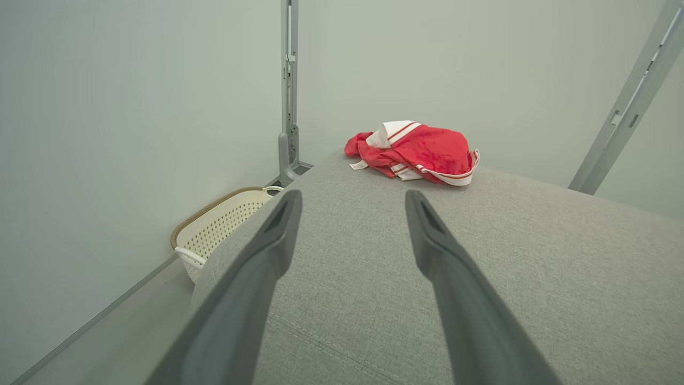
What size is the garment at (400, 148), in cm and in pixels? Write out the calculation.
True size: about 23.9 cm
Endpoints: (351, 138), (477, 165)
Size in the image = sqrt((477 - 351)^2 + (165 - 138)^2) = 129 px
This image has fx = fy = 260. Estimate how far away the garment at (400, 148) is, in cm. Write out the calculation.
Distance = focal length * true size / size in the image = 260 * 23.9 / 129 = 48.2 cm
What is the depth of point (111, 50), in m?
0.39
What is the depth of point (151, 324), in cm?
54.1
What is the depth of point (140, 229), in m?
0.51
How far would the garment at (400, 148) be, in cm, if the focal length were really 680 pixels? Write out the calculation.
Distance = focal length * true size / size in the image = 680 * 23.9 / 129 = 126.0 cm
